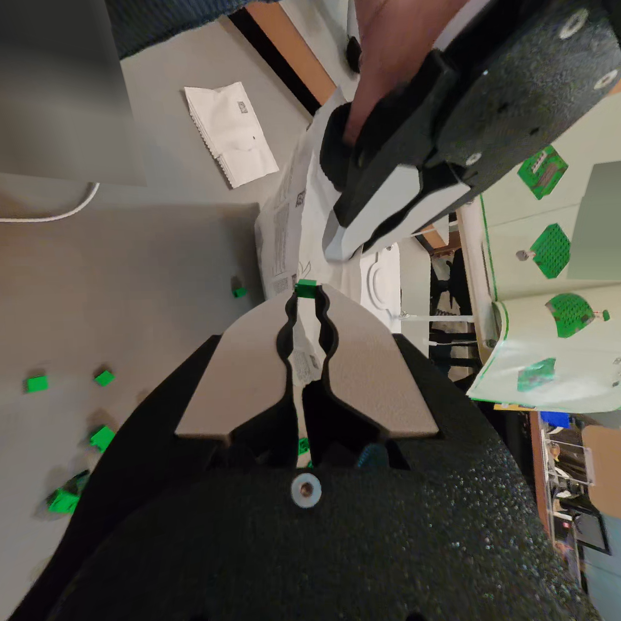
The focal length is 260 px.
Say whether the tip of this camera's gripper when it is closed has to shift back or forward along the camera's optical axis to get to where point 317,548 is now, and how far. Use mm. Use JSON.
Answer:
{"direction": "back", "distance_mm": 101}

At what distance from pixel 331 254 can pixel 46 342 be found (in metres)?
0.188

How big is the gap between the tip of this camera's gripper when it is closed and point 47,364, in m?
0.170

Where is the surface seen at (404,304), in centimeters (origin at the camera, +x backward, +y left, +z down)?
(-55.3, -19.9, -1.3)

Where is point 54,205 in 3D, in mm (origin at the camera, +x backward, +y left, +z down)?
(-171, 168, -69)

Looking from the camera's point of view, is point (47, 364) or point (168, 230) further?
point (168, 230)

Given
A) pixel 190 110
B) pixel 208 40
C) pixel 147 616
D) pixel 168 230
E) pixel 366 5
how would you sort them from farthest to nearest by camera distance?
pixel 208 40, pixel 190 110, pixel 168 230, pixel 366 5, pixel 147 616

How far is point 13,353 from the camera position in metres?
0.153

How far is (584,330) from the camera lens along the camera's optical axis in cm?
28.5

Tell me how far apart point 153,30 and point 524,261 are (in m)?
0.400

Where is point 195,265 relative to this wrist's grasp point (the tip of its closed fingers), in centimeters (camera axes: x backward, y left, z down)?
(-9.2, 10.3, -3.1)

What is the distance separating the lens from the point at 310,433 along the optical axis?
28.6cm

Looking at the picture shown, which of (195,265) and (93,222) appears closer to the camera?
(93,222)

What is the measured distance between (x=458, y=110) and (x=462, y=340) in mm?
2093

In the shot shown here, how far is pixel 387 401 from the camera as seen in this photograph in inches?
2.80

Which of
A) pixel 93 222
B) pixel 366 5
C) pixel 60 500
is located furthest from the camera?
pixel 93 222

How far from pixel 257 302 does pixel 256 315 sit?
181mm

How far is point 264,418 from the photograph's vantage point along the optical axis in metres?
0.067

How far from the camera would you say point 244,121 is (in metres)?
0.280

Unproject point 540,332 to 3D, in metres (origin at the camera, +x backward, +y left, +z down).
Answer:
(-0.293, -0.258, 0.025)

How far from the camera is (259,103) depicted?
1.002 ft

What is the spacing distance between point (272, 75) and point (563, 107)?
34.7 centimetres

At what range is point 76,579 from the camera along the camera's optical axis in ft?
0.131

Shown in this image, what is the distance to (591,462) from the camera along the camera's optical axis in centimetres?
112.8

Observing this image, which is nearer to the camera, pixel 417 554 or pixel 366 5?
pixel 417 554

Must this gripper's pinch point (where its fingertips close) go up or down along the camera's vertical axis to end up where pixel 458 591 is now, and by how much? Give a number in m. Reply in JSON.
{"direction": "down", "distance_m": 0.051}

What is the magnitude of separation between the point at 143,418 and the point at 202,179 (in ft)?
0.799
